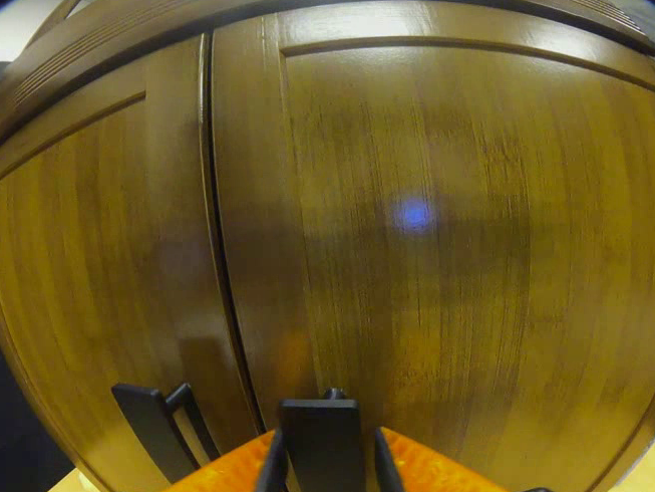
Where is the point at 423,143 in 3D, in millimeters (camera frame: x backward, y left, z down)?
(-130, -41, -52)

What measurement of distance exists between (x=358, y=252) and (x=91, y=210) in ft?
0.56

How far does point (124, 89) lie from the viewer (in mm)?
152

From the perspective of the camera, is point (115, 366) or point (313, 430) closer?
point (313, 430)

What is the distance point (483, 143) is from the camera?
12.6 cm

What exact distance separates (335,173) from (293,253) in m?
0.04

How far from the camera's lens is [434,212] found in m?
0.14

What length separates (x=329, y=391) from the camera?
0.460 feet

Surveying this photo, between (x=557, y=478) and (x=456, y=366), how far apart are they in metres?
0.20

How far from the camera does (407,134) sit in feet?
0.43

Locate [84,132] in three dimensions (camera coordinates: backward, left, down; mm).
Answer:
(-161, 163, -97)

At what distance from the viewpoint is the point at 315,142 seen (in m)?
0.12

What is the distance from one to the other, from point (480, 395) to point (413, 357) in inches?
1.86

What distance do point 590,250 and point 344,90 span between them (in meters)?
0.15

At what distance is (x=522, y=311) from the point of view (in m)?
0.13

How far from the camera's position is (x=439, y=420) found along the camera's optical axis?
0.454ft

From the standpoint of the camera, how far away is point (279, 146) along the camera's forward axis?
0.414 ft

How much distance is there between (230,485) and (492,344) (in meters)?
0.13

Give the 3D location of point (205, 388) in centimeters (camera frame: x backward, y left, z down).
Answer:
(-15.3, 6.9, 8.7)
